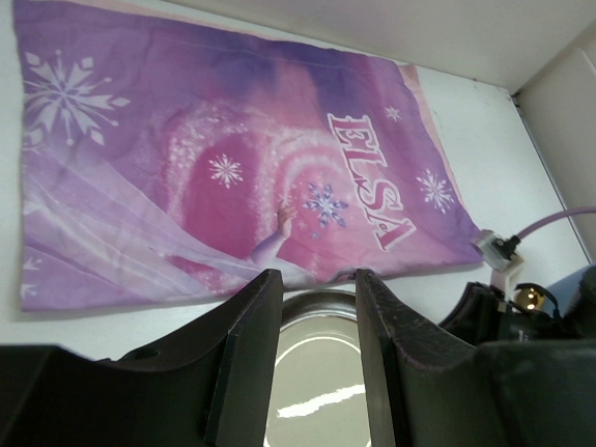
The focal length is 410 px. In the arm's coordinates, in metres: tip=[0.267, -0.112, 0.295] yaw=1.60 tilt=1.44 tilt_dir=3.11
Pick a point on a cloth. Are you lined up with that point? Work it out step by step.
Cloth: pixel (199, 158)
Where the gripper would land if it went straight down: (196, 392)
Offset right in the image ~ -0.039 m
Offset up in the image ~ 0.253 m
Image right, in the arm's axes = (cos(yaw), sin(yaw)) = (cos(1.60), sin(1.60)) = (-0.029, 1.000)
Image up, in the arm's axes = (-sin(yaw), cos(yaw)) = (-1.000, -0.029)
Move = offset right * image right + offset up * image up = -0.039 * (-0.029, 1.000) + 0.253 * (-1.000, -0.029) = (-0.252, -0.046) m
Target = tip + move = (0.267, -0.112) + (-0.252, -0.046) = (0.015, -0.158) m
Length of the move = sqrt((-0.252)**2 + (-0.046)**2) = 0.256 m
Lined up (within 0.02 m)? 0.256 >= 0.02, so no
